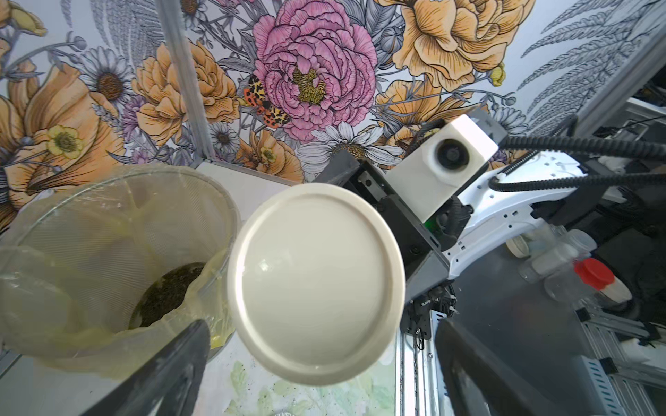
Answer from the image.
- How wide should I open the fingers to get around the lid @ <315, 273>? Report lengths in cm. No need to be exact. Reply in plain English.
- I'd say 7 cm.
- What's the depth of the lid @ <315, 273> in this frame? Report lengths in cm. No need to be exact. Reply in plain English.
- About 10 cm from the camera.
